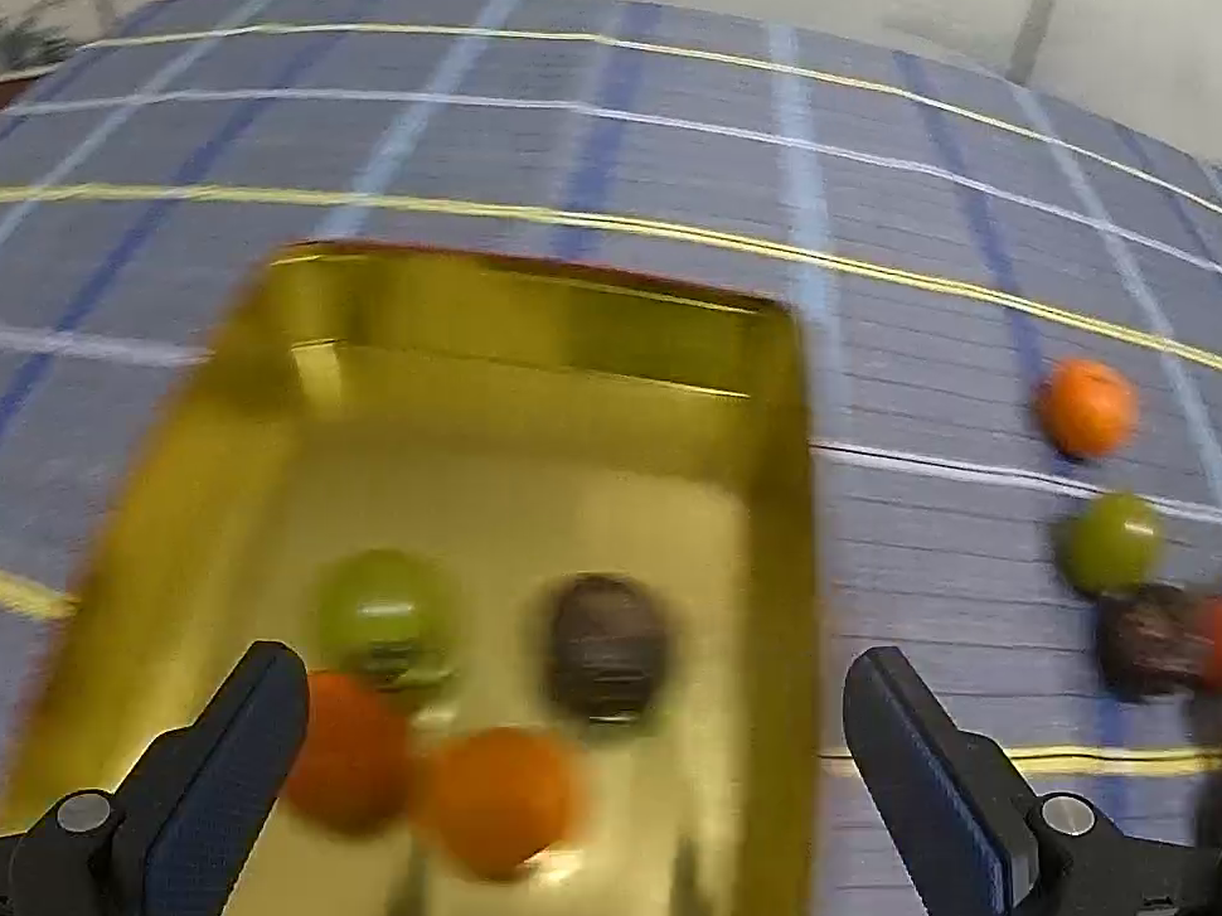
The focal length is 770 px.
Question: If someone said the dark brown fruit at (x=609, y=645) is to the right of the green fruit at (x=381, y=616) in this photo, would they be right?
Answer: yes

Question: Going straight to the green fruit at (x=381, y=616) from the dark brown fruit at (x=609, y=645), does the wrist move toward the image's left or right side?
Answer: left

